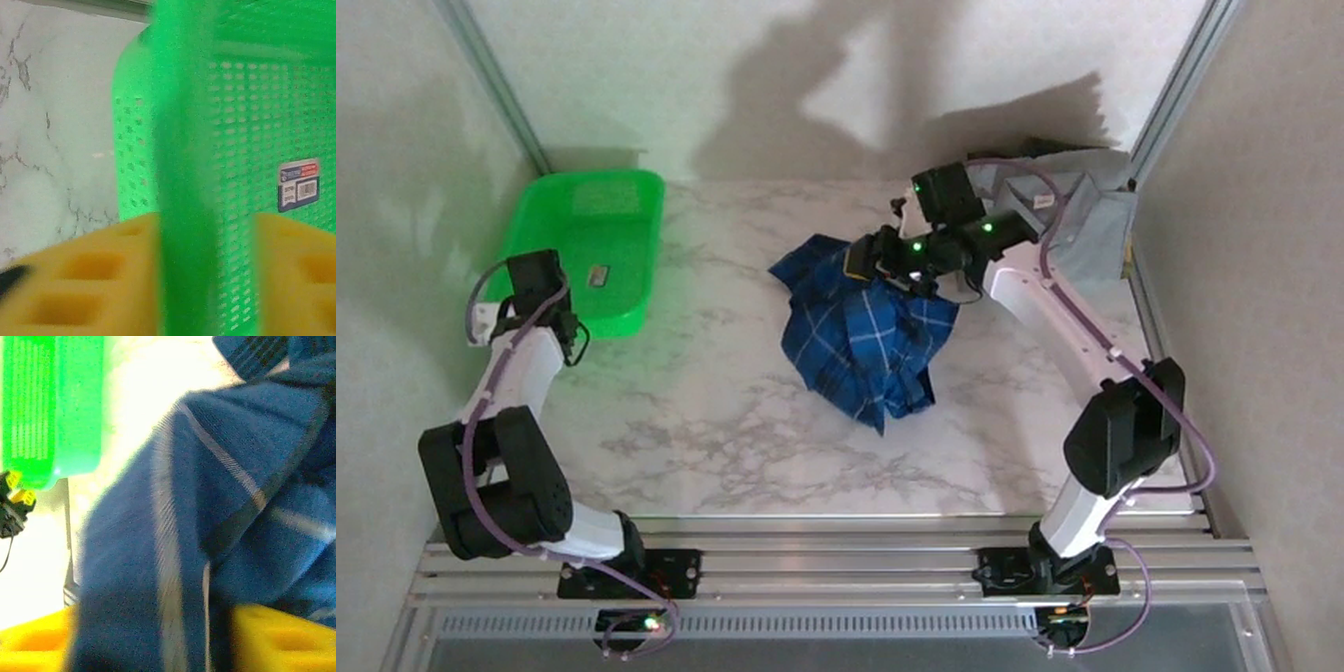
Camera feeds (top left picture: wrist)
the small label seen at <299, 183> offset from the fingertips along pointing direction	14.6cm.
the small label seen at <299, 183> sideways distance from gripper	6.7cm right.
